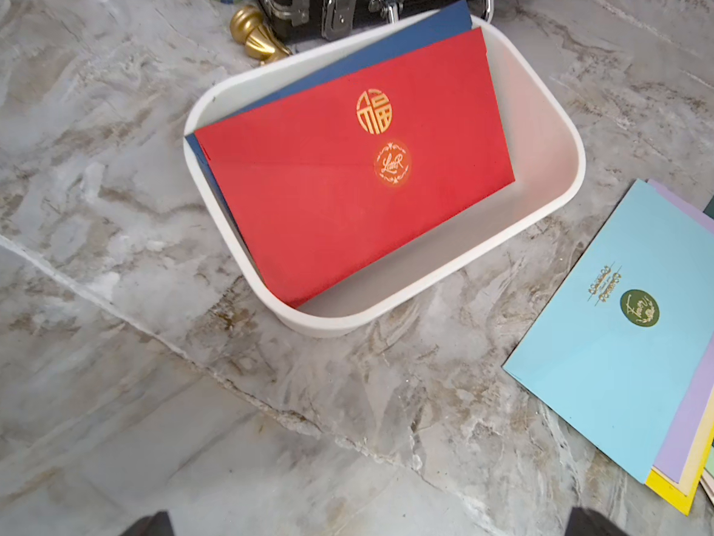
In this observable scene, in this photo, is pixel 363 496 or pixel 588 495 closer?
pixel 363 496

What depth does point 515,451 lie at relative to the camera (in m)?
0.26

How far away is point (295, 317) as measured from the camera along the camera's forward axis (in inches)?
8.30

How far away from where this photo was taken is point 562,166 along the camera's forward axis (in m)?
0.29

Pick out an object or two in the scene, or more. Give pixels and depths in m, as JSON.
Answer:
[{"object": "storage box", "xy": [545, 131], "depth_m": 0.299}, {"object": "light blue envelope", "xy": [633, 340], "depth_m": 0.304}, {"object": "navy envelope", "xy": [425, 30], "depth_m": 0.285}]

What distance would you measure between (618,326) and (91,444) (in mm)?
365

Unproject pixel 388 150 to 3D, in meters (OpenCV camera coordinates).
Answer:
(0.021, -0.070, 0.269)

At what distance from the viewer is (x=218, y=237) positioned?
0.935ft

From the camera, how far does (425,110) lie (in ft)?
0.92

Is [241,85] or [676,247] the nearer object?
[241,85]

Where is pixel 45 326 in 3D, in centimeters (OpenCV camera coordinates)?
(-18.4, 3.3, 24.7)

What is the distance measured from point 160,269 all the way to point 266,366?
3.59 inches

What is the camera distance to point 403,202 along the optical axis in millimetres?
278

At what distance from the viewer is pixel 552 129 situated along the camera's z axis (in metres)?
0.29

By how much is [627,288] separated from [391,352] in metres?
0.20

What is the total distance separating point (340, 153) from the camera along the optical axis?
0.26 m

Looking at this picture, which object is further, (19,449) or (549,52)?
(549,52)

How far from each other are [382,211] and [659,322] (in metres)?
0.24
